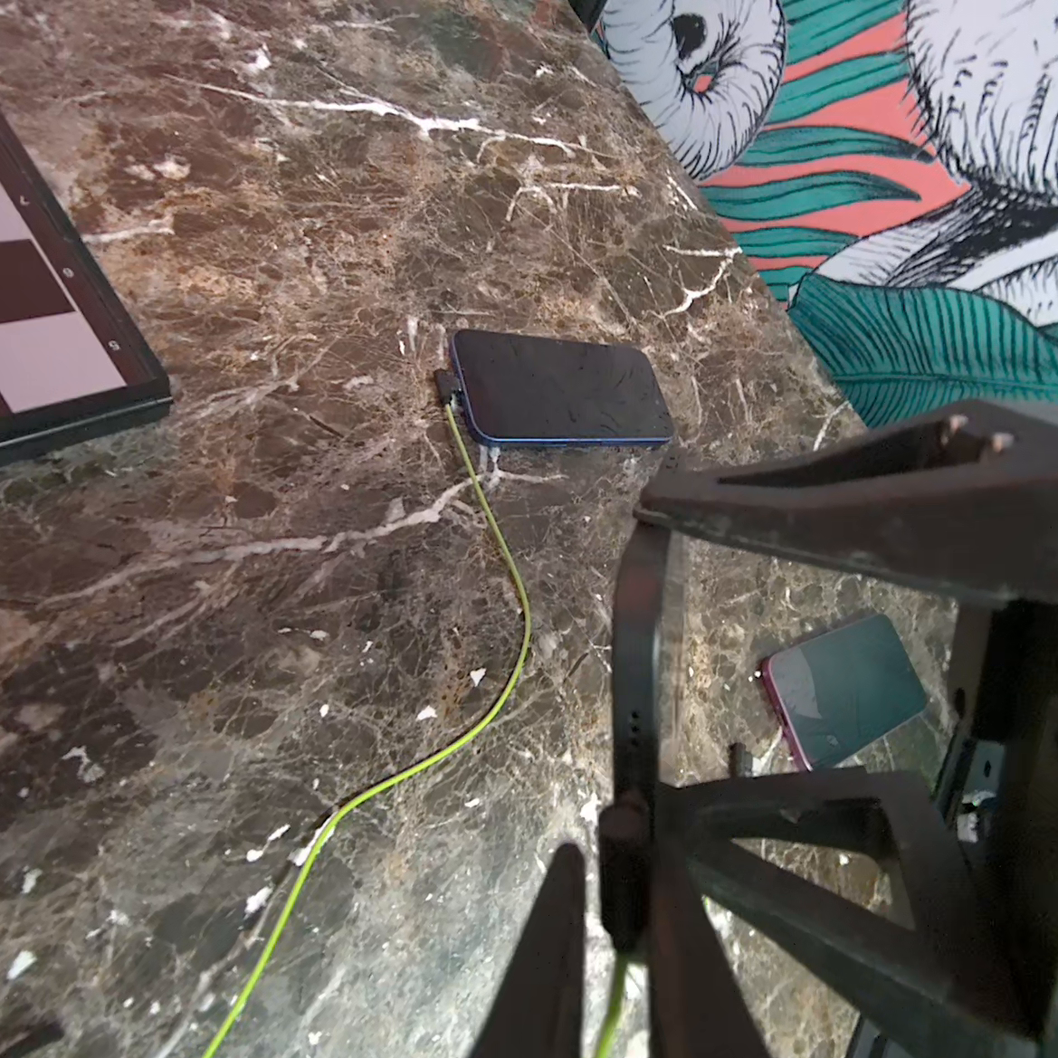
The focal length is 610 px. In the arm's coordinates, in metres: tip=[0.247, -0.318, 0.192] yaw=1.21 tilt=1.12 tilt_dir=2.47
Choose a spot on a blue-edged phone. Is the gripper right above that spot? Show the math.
Blue-edged phone: at (540, 390)
Going straight down, the gripper lands at: (353, 909)
Gap right in the image ≈ 0.049 m
Gap up in the image ≈ 0.252 m
Image right, in the arm's axes = (cos(yaw), sin(yaw)) = (cos(1.21), sin(1.21)) = (0.353, 0.936)
Image up, in the arm's axes = (-sin(yaw), cos(yaw)) = (-0.936, 0.353)
Move = gap right * image right + gap up * image up = 0.049 * (0.353, 0.936) + 0.252 * (-0.936, 0.353) = (-0.219, 0.135) m
Goal = tip + move = (0.247, -0.318) + (-0.219, 0.135) = (0.028, -0.183) m
Distance to move = sqrt((-0.219)^2 + 0.135^2) = 0.257 m
Lined up (within 0.02 m)? 0.257 >= 0.02, so no
